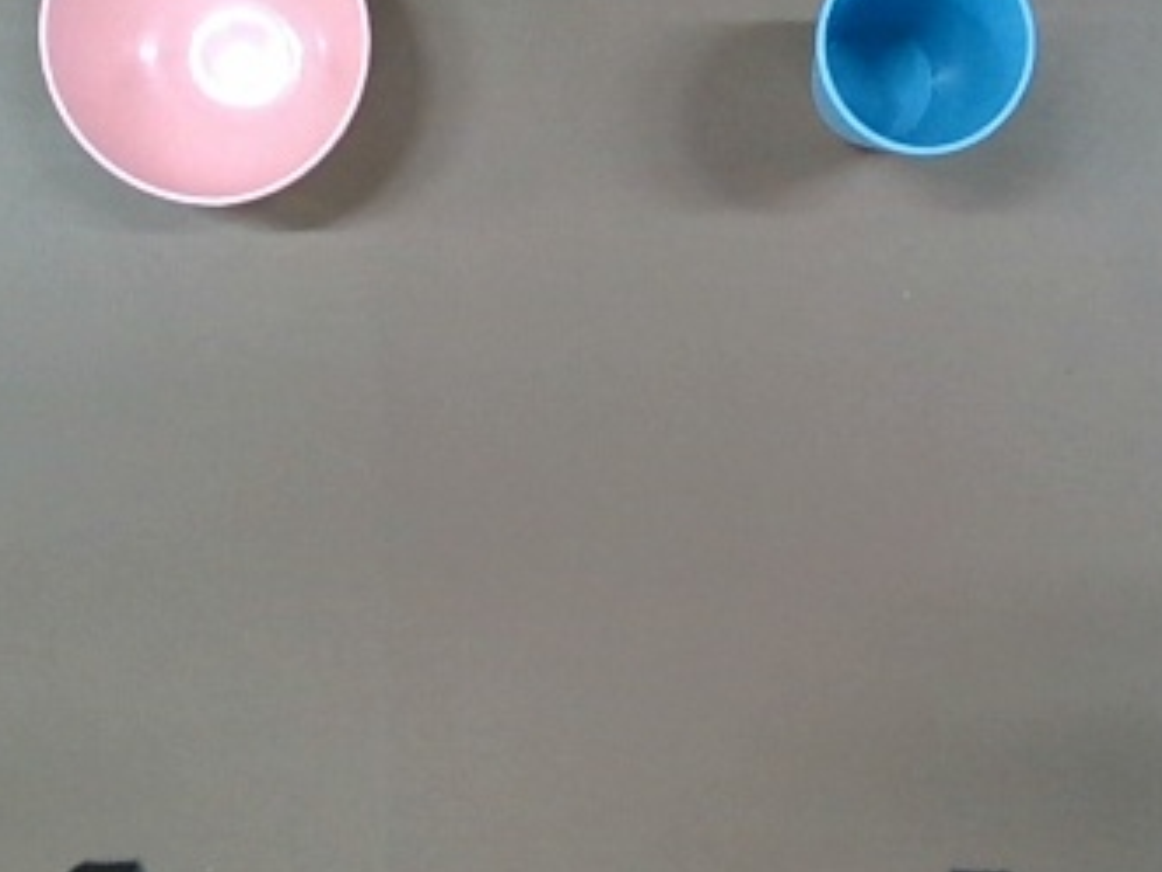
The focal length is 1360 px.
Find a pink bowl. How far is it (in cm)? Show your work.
Position in the image: (201, 1)
Endpoints: (40, 38), (369, 38)
Size in the image = 369 − 40 = 329 px
True size ≈ 13.3 cm
Distance = focal length × true size ÷ size in the image = 1360 × 13.3 ÷ 329 = 55.0 cm
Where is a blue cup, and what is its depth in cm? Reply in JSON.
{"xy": [925, 50], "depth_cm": 60.3}
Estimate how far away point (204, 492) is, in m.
0.622
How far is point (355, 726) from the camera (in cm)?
63.2
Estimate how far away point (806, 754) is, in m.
0.638
